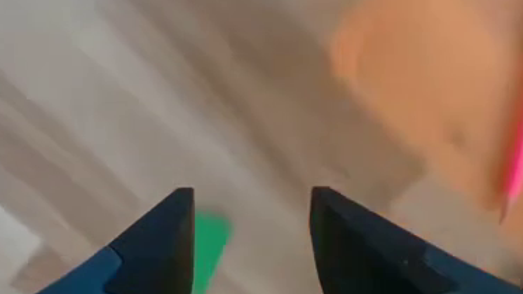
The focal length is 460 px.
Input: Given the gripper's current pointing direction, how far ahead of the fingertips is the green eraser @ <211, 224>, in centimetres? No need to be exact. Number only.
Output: 10
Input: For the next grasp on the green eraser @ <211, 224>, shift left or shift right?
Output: left
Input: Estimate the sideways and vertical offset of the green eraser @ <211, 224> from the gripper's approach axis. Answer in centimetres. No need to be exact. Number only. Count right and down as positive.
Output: -1, 7
